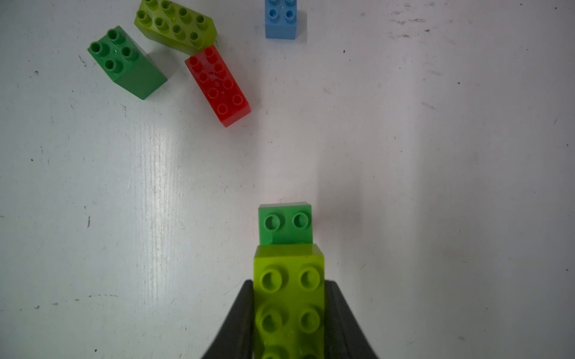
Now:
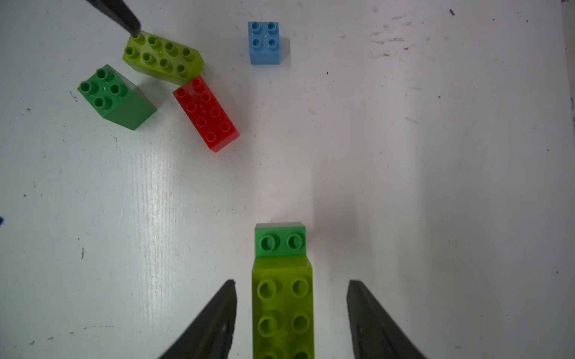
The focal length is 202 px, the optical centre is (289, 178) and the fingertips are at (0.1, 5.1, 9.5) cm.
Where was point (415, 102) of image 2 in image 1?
[433, 87]
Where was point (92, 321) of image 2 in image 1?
[97, 289]
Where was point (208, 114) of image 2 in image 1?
[221, 85]
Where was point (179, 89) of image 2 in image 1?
[192, 58]
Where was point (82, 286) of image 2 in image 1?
[87, 254]
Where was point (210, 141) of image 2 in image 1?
[222, 114]
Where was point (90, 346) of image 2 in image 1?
[95, 314]
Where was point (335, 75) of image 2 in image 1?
[352, 54]
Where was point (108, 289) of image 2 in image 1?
[114, 259]
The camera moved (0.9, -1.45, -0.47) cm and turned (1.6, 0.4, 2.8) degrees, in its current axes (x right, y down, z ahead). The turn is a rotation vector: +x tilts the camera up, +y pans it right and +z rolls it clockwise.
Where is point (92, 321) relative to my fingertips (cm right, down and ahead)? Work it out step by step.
Same point in image 1: (97, 289)
Lens distortion: small, but non-square pixels can throw off triangulation
Depth ≈ 19.6 cm
Right of the camera ≈ -19.3 cm
Down from the camera ≈ 13.0 cm
Offset = (right, down, depth) - fingertips = (-19.3, 13.0, 19.6) - (0.1, 5.1, 9.5) = (-19.4, 7.9, 10.1) cm
If I closed now, would that point be between the fingertips? no
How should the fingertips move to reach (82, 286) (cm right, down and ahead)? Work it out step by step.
Same point in image 1: (87, 254)
Lens distortion: small, but non-square pixels can throw off triangulation
Depth ≈ 19.7 cm
Right of the camera ≈ -20.4 cm
Down from the camera ≈ 9.9 cm
Offset = (right, down, depth) - fingertips = (-20.4, 9.9, 19.7) - (0.1, 5.1, 9.5) = (-20.5, 4.8, 10.2) cm
If I closed now, would that point be between the fingertips? no
